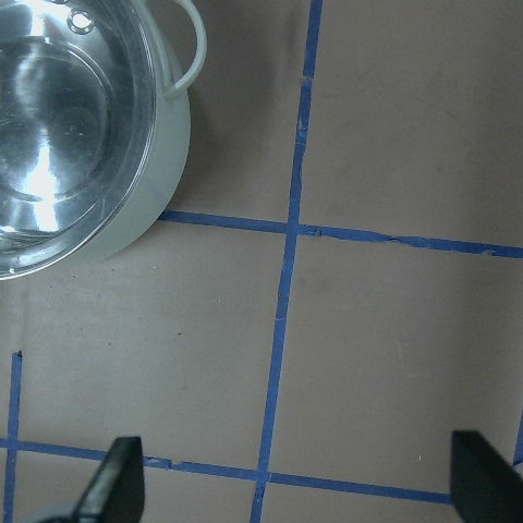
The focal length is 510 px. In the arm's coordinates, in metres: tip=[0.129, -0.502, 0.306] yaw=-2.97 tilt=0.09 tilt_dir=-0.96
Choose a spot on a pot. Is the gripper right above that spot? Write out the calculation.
Pot: pixel (49, 117)
Going straight down, the gripper lands at: (283, 313)
Offset right in the image: about -0.185 m
Offset up in the image: about 0.169 m
Image right, in the arm's axes = (cos(yaw), sin(yaw)) = (cos(-2.97), sin(-2.97)) = (-0.985, -0.171)
Image up, in the arm's axes = (-sin(yaw), cos(yaw)) = (0.171, -0.985)
Move = offset right * image right + offset up * image up = -0.185 * (-0.985, -0.171) + 0.169 * (0.171, -0.985) = (0.211, -0.135) m
New position = tip + move = (0.129, -0.502) + (0.211, -0.135) = (0.340, -0.637) m
Length of the move = sqrt(0.211^2 + (-0.135)^2) = 0.250 m
Lined up (within 0.02 m)? 0.250 >= 0.02, so no
